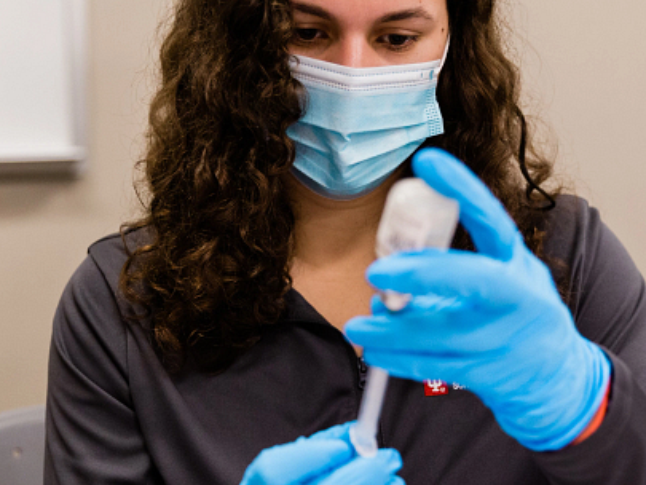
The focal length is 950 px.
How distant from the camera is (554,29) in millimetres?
2558

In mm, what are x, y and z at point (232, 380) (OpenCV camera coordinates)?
(-87, 133, 913)

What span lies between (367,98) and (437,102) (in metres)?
0.12

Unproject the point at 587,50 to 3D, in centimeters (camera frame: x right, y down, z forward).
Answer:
(72, -52, 260)

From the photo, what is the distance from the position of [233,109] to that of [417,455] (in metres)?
0.37

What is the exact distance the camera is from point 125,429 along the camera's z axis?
2.99ft

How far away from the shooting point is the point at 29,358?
2.12 metres

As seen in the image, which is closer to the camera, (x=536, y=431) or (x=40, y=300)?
(x=536, y=431)

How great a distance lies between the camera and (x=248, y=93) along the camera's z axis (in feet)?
3.03

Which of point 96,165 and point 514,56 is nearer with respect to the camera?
point 514,56

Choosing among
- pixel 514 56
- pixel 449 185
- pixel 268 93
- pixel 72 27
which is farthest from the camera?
pixel 72 27

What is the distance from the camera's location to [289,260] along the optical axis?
0.96 metres

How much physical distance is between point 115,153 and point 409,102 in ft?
4.28

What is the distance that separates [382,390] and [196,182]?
1.22ft

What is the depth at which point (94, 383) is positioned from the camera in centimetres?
91

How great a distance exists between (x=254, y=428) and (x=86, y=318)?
0.20m

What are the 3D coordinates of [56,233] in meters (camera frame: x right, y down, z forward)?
(-0.58, -0.02, 2.10)

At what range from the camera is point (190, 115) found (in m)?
0.98

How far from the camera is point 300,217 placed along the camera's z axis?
100 centimetres

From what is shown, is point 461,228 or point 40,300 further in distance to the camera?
point 40,300

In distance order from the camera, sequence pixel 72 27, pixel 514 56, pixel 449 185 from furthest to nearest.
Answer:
pixel 72 27, pixel 514 56, pixel 449 185

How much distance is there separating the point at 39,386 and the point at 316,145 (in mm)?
1418

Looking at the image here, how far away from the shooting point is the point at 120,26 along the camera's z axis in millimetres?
2096
